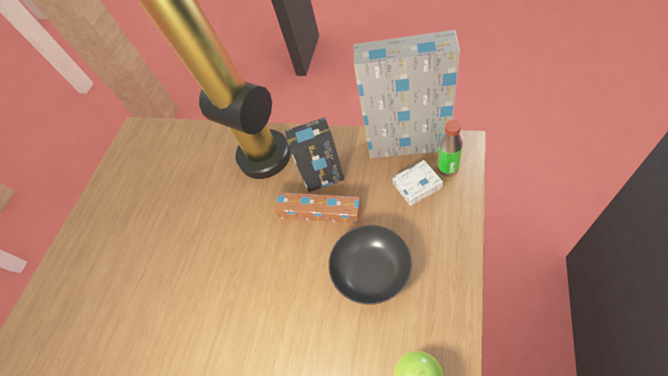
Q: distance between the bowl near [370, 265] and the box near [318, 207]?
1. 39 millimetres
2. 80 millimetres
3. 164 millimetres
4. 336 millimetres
3
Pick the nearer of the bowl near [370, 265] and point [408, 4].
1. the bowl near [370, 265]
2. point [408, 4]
1
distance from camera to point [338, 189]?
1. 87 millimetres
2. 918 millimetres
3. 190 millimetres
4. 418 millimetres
2
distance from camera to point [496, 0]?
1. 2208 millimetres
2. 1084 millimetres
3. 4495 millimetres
1
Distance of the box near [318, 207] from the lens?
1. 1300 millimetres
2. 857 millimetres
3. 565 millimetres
2
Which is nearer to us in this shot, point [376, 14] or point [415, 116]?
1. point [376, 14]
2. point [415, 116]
2
